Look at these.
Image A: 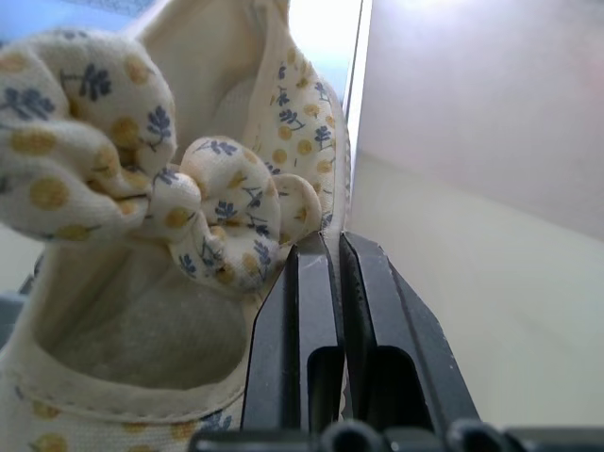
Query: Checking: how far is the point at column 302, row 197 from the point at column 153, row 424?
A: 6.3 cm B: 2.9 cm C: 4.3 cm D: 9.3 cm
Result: A: 6.3 cm
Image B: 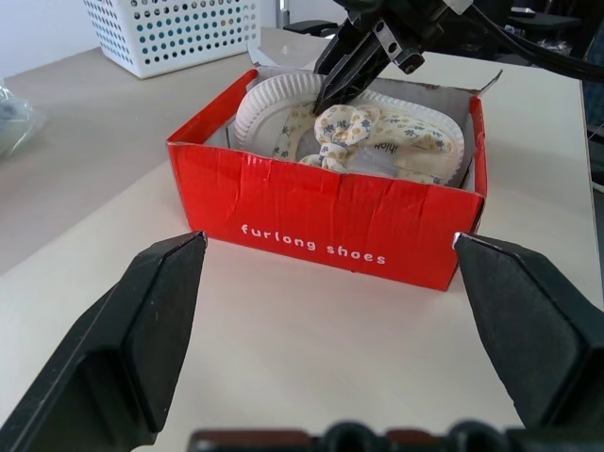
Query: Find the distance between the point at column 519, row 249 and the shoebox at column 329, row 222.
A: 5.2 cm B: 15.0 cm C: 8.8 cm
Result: B: 15.0 cm
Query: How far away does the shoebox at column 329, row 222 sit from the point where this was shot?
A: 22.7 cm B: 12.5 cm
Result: A: 22.7 cm
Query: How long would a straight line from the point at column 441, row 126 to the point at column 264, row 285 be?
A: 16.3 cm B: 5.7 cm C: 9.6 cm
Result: A: 16.3 cm
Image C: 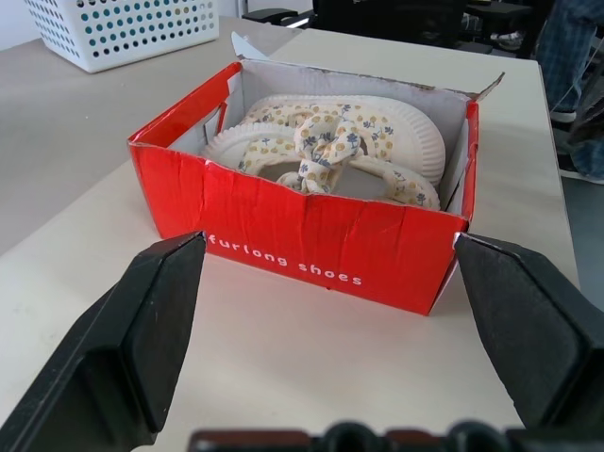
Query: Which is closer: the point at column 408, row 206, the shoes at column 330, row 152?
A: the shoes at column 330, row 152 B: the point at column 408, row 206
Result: B: the point at column 408, row 206
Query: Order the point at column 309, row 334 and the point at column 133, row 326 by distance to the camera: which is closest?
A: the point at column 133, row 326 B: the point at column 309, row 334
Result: A: the point at column 133, row 326
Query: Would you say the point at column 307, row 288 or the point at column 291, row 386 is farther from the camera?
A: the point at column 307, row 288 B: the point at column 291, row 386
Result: A: the point at column 307, row 288
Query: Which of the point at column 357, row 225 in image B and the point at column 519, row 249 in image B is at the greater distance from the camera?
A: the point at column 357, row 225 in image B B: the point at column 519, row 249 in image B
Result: A: the point at column 357, row 225 in image B
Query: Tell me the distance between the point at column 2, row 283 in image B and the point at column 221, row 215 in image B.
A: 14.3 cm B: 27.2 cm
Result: A: 14.3 cm
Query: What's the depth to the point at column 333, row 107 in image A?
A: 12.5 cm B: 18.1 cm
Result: A: 12.5 cm
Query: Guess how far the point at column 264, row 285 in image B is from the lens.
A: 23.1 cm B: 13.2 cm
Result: A: 23.1 cm
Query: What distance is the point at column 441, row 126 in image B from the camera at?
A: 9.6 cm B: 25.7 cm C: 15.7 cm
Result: B: 25.7 cm
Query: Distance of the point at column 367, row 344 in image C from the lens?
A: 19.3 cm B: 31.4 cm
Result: A: 19.3 cm
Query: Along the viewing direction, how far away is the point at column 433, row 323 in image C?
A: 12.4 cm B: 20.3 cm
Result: B: 20.3 cm
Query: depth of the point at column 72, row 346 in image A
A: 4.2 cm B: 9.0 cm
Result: B: 9.0 cm
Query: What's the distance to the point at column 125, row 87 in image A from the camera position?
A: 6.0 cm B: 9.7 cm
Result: A: 6.0 cm
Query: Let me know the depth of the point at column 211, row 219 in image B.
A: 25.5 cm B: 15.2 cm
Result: A: 25.5 cm
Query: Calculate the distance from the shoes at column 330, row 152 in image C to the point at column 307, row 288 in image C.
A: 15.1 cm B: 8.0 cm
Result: B: 8.0 cm
